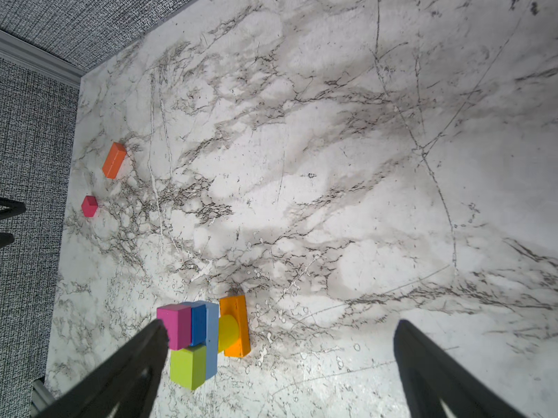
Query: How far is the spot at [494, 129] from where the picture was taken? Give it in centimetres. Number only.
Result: 16.9
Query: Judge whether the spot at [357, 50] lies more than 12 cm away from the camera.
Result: Yes.
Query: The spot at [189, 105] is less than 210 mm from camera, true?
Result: No.
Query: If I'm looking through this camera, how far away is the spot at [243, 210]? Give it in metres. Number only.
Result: 0.287
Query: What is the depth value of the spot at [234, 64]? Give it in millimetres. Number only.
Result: 313
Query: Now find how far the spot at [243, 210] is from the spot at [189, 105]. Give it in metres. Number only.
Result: 0.192
